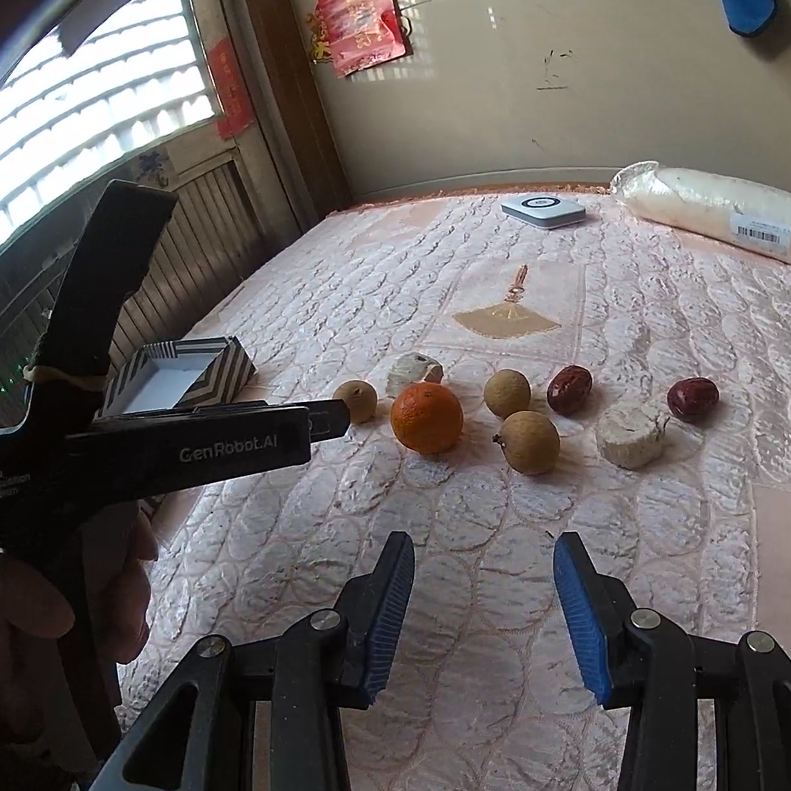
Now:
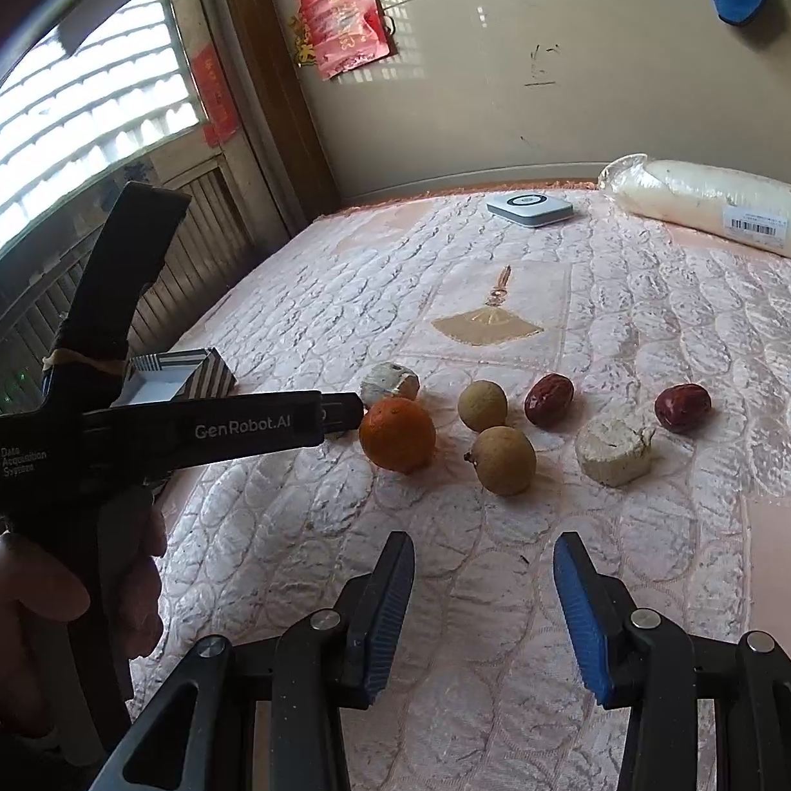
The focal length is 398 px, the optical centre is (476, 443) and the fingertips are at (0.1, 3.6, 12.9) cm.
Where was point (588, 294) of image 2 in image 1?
[602, 294]
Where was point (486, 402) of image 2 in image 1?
[511, 390]
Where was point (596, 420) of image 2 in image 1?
[613, 408]
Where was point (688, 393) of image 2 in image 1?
[698, 386]
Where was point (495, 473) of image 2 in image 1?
[522, 454]
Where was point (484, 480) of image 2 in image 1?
[511, 461]
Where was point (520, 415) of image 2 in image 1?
[543, 403]
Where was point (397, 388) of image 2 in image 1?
[425, 377]
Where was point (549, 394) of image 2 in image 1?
[570, 384]
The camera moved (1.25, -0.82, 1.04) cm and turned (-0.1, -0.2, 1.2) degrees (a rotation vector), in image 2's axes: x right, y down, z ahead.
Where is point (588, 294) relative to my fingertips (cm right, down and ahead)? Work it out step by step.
Same point in image 1: (602, 294)
Lens distortion: too large to triangulate
Depth ≈ 25.1 cm
Right of the camera ≈ 7.6 cm
Down from the camera ≈ -10.2 cm
Offset = (right, down, depth) − fingertips = (7.6, -10.2, 25.1) − (0.1, 3.6, 12.9) = (7.5, -13.8, 12.2) cm
Between the fingers? no
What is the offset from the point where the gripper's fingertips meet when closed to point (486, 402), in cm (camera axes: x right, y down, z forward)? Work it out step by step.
Same point in image 1: (511, 390)
Lens distortion: small
Corrected for the turn = (511, 390) rotated by (0.1, 0.2, -1.2) degrees = (511, 389)
Disparity in x = 511 − 486 = 25 px
Pixels from centre = 511 − 476 = 35 px
Depth = (focal length × move right − pixels from centre × move ahead) ÷ disparity = (398 × 1.25 − 35 × 1.04) ÷ 25 = (497.5 − 36.4) ÷ 25 = 461.1 ÷ 25 = 18.4 cm
Right of the camera = (x − centre x) × depth ÷ focal length = (486 − 476) × 18.4 ÷ 398 = 0.5 cm
Down from the camera = (y − centre y) × depth ÷ focal length = (402 − 443) × 18.4 ÷ 398 = -1.9 cm
Offset = (right, down, depth) − fingertips = (0.5, -1.9, 18.4) − (0.1, 3.6, 12.9) = (0.4, -5.5, 5.5) cm
Between the fingers? no
